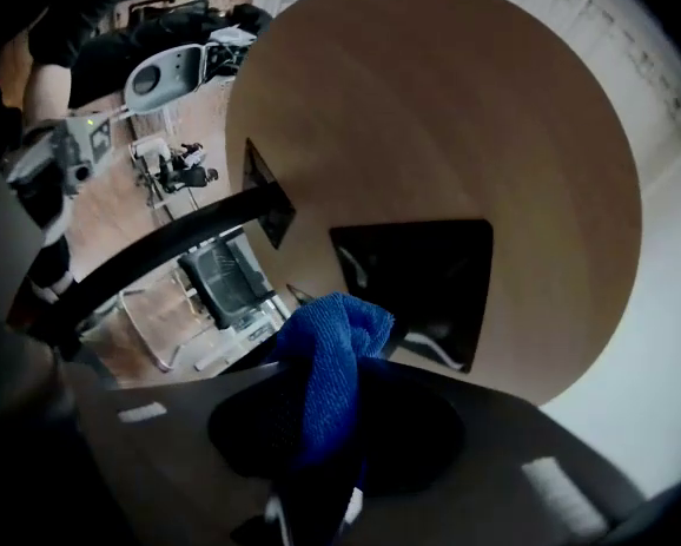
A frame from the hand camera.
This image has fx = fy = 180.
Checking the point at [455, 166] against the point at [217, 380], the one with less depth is the point at [217, 380].
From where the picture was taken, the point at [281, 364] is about 8 centimeters away.
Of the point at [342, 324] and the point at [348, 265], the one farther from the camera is the point at [348, 265].
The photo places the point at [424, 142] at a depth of 11 centimeters.
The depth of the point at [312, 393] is 8 centimeters.
